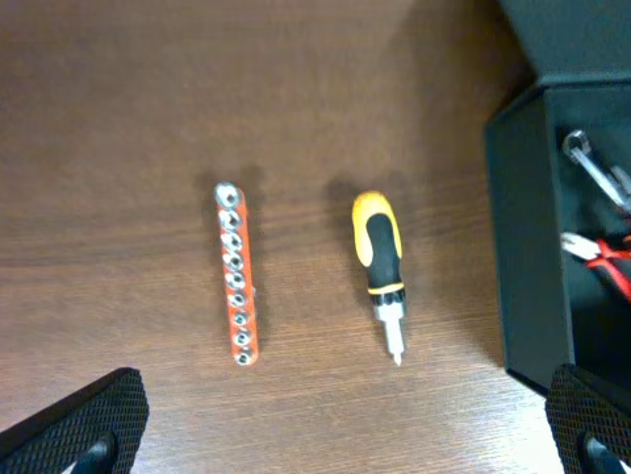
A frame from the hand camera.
* **the spot at (468, 257) range from camera (m):** 0.303
* **the screwdriver located at (379, 269) camera range (m):** 0.277
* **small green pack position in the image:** Not in this picture
